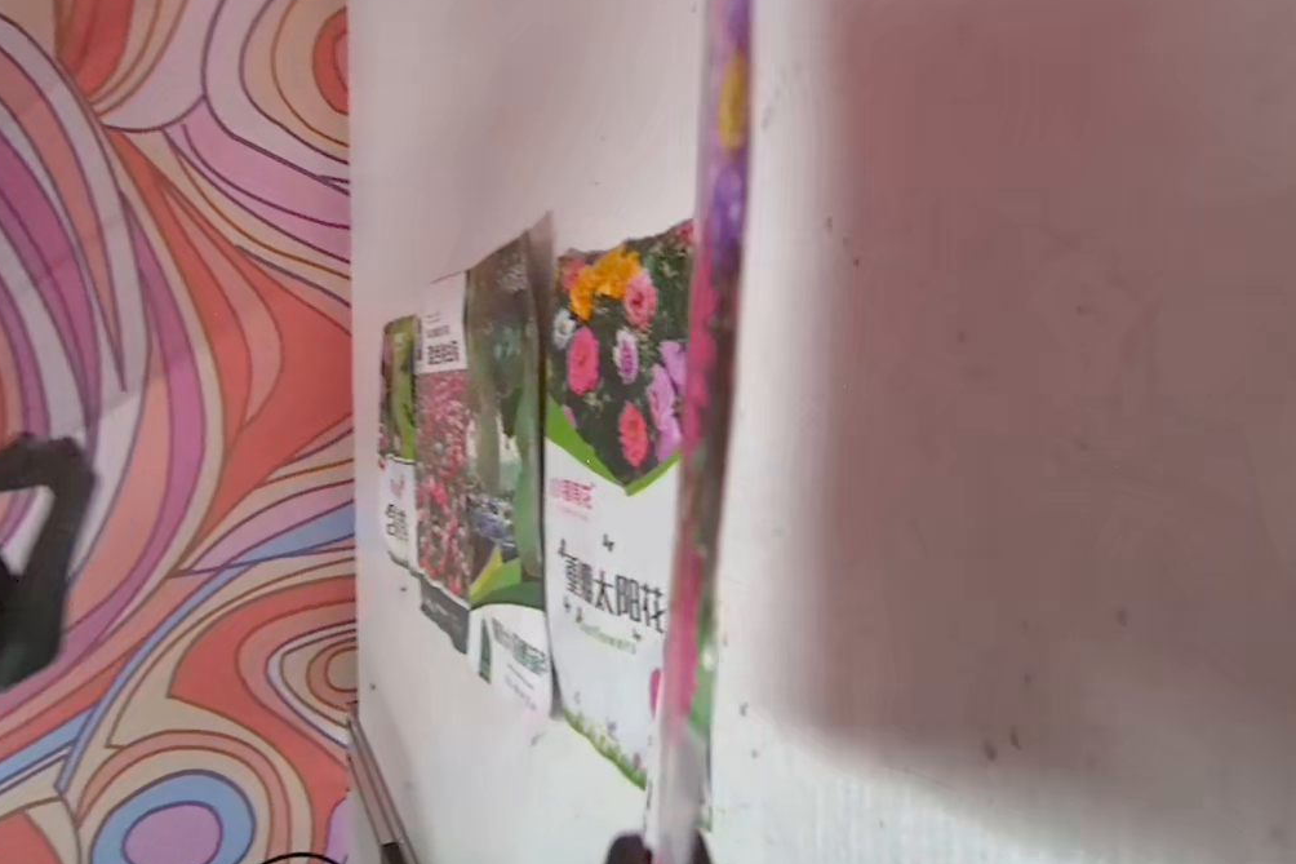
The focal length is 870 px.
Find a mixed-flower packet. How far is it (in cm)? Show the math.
Location: (618, 327)
Edges: (596, 745), (623, 242)
Apparent size = √((623 - 596)² + (745 - 242)²) = 504 px
Physical size ≈ 15.5 cm
Distance = focal length × physical size / apparent size = 870 × 15.5 / 504 = 26.8 cm
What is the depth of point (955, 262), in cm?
14.9
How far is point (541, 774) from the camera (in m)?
0.340
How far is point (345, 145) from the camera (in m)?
0.779
